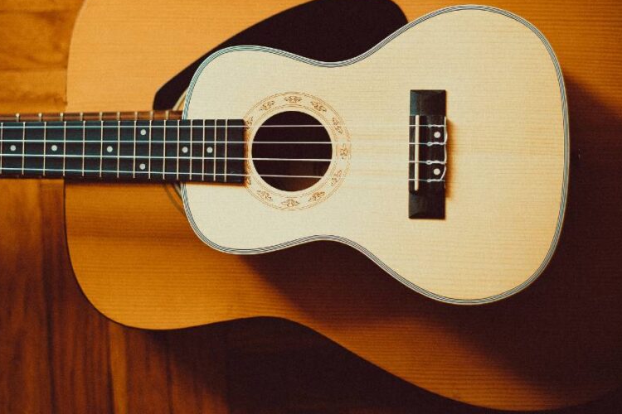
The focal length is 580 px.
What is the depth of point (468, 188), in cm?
41.9
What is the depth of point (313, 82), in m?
0.439
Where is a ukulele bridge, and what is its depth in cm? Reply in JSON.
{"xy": [427, 155], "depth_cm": 42.0}
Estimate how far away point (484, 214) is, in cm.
41.9
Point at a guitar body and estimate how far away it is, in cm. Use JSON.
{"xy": [341, 281], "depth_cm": 47.4}
